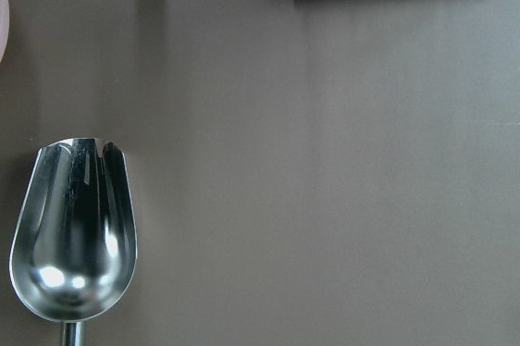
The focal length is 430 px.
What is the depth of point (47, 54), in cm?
37.2
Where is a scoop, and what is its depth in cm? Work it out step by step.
Position in the image: (75, 237)
Edge pixels: (11, 247), (133, 274)
Apparent size = √((133 − 11)² + (274 − 247)²) = 125 px
Actual size ≈ 9.7 cm
Depth = focal length × actual size / apparent size = 430 × 9.7 / 125 = 33.4 cm
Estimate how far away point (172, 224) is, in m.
0.378
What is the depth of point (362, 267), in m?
0.389
